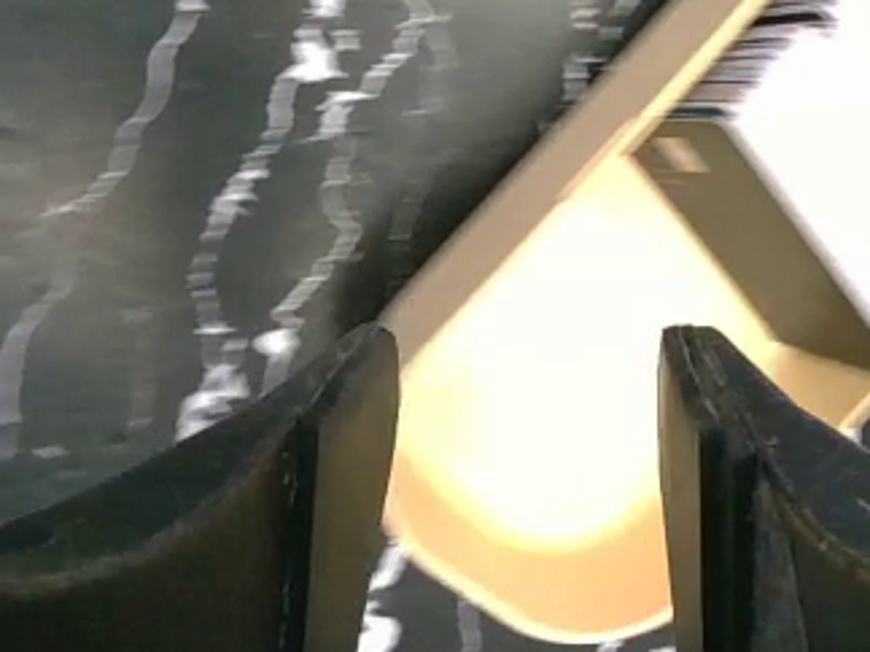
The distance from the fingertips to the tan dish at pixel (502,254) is 8.0cm.
